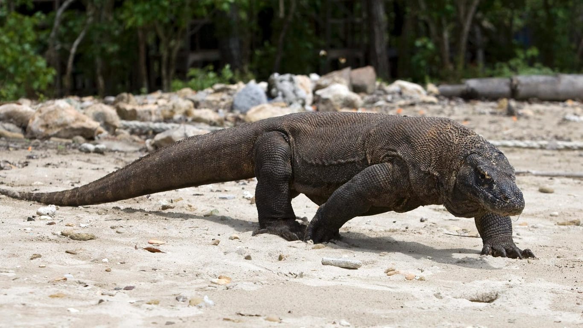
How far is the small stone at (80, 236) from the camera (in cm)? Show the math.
Opposite edges: (67, 236), (96, 237)
Physical size ≈ 17.5 cm
Size in pixels = √((96 - 67)² + (237 - 236)²) = 29 px
Focal length ≈ 1540 px
Distance = focal length × physical size / size in pixels = 1540 × 17.5 / 29 = 929.3 cm
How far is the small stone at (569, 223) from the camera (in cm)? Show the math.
Opposite edges: (556, 223), (582, 223)
Physical size ≈ 21.0 cm
Size in pixels = 582 - 556 = 26 px
Distance = focal length × physical size / size in pixels = 1540 × 21.0 / 26 = 1243.8 cm
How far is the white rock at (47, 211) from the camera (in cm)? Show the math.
Opposite edges: (36, 211), (56, 211)
Physical size ≈ 14.5 cm
Size in pixels = 56 - 36 = 20 px
Distance = focal length × physical size / size in pixels = 1540 × 14.5 / 20 = 1116.5 cm
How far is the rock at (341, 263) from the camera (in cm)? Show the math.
Opposite edges: (321, 260), (362, 265)
Physical size ≈ 24.4 cm
Size in pixels = √((362 - 321)² + (265 - 260)²) = 41 px
Distance = focal length × physical size / size in pixels = 1540 × 24.4 / 41 = 916.5 cm
